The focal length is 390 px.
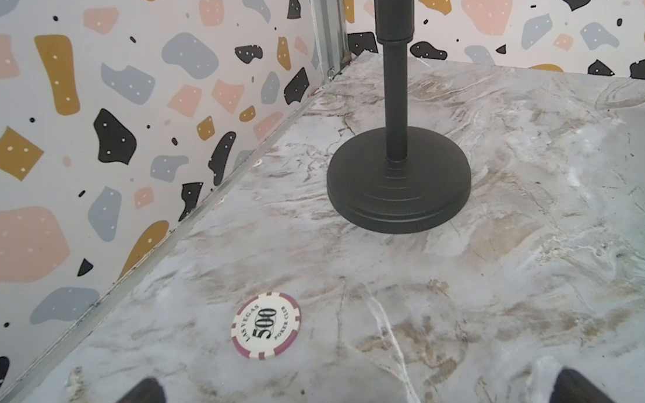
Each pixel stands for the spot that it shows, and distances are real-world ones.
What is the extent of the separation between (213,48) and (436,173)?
24.8 centimetres

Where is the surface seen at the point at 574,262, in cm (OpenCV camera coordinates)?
(16.3, 3.7, 24.0)

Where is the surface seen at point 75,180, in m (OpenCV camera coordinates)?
(-0.183, -0.016, 0.313)

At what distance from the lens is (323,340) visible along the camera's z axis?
0.756ft

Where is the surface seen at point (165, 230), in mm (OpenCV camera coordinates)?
(-145, 24, 387)

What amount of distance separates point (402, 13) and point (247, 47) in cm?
23.5

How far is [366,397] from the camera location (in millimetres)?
204

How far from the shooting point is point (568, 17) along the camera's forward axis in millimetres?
404

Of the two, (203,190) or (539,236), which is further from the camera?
(203,190)

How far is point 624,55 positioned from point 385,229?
36.0 centimetres

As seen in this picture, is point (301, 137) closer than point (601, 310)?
No

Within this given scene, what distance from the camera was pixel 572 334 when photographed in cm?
20.9

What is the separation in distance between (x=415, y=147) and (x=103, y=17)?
0.844 ft

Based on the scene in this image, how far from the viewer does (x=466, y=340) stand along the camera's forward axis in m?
0.216

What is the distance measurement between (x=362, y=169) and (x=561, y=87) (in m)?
0.253

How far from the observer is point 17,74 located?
0.264 m

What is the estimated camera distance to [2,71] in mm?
257

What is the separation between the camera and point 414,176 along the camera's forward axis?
299mm

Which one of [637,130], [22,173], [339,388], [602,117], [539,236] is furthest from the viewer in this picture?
[602,117]

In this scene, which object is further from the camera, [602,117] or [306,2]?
[306,2]

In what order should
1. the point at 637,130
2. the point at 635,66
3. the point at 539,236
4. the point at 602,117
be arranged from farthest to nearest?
the point at 635,66 → the point at 602,117 → the point at 637,130 → the point at 539,236

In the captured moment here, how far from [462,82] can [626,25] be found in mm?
182

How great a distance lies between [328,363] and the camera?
0.722 ft
